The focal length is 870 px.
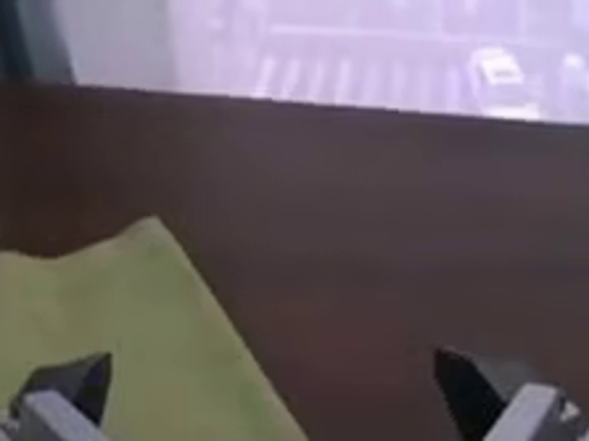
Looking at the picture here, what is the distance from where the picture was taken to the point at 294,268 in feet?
1.220

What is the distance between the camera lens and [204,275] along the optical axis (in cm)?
37.0

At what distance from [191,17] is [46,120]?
0.234 meters

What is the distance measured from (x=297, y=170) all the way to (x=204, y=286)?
8.7 centimetres

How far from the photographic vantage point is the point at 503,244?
1.250 ft

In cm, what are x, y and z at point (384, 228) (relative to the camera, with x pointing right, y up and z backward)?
(3.9, -0.3, -38.9)

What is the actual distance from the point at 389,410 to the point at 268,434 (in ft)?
0.147

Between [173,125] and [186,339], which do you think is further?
[173,125]

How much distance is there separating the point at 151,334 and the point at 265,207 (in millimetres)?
87

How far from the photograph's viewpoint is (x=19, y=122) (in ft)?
1.496

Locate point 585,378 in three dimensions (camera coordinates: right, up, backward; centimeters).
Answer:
(10.5, -5.7, -32.9)

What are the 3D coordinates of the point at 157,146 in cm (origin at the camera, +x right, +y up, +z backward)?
(-7.1, 3.8, -44.2)

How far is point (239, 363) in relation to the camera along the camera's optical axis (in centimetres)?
33.3

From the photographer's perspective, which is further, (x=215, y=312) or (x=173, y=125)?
(x=173, y=125)

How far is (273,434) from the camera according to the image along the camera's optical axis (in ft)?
1.021

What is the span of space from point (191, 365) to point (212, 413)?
23mm

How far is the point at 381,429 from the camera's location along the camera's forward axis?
12.38 inches

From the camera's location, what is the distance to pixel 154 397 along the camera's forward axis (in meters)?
0.323

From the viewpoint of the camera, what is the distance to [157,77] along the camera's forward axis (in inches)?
27.69

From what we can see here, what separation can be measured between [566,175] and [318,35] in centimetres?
28.9
